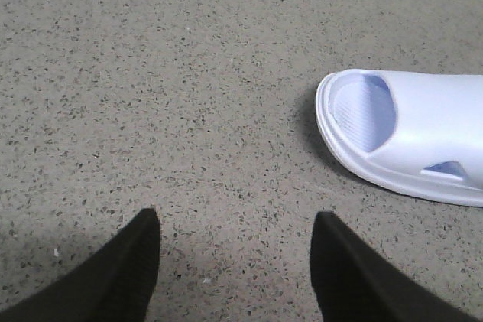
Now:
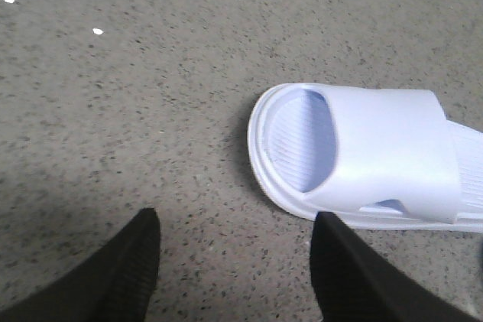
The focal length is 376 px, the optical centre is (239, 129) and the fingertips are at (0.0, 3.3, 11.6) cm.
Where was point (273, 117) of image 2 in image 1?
[336, 91]
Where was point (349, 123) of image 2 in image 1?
[407, 97]
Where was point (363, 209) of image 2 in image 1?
[424, 172]
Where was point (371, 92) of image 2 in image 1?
[427, 76]
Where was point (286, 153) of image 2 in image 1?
[349, 123]
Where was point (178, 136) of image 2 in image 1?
[253, 109]
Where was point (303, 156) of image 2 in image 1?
[364, 126]
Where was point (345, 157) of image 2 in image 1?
[405, 123]
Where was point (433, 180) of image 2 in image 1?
out of view
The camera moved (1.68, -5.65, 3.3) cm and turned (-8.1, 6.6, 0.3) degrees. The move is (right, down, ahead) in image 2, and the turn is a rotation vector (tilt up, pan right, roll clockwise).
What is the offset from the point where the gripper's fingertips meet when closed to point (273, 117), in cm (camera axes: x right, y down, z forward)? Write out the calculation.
Match in image 1: (336, 91)
Lens distortion: small
With the camera's turn undone = (336, 91) rotated by (8.1, -6.6, -0.3) degrees = (292, 37)
Parallax in y = 37 - 117 = -80 px
Pixels from centre = 37 - 129 = -92 px
Depth = (focal length * move down - pixels from centre * move ahead) / parallax = (376 * (-5.65) - (-92) * 3.3) / (-80) = (-2124.4 - (-303.6)) / (-80) = -1820.8 / (-80) = 22.8 cm
Right of the camera = (x - centre x) * depth / focal length = (273 - 239) * 22.8 / 376 = 2.1 cm
Down from the camera = (y - centre y) * depth / focal length = (117 - 129) * 22.8 / 376 = -0.7 cm
From the fingertips = (right, down, depth) - fingertips = (2.1, -0.7, 22.8) - (0.0, 3.3, 11.6) = (2.1, -4.0, 11.2) cm
Between the fingers? no
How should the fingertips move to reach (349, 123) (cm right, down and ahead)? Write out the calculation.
Match in image 1: (407, 97)
Lens distortion: small
With the camera's turn undone = (407, 97) rotated by (8.1, -6.6, -0.3) degrees = (360, 44)
Parallax in y = 44 - 123 = -79 px
Pixels from centre = 44 - 129 = -85 px
Depth = (focal length * move down - pixels from centre * move ahead) / parallax = (376 * (-5.65) - (-85) * 3.3) / (-79) = (-2124.4 - (-280.5)) / (-79) = -1843.9 / (-79) = 23.3 cm
Right of the camera = (x - centre x) * depth / focal length = (349 - 239) * 23.3 / 376 = 6.8 cm
Down from the camera = (y - centre y) * depth / focal length = (123 - 129) * 23.3 / 376 = -0.4 cm
From the fingertips = (right, down, depth) - fingertips = (6.8, -0.4, 23.3) - (0.0, 3.3, 11.6) = (6.8, -3.7, 11.7) cm
Between the fingers? no
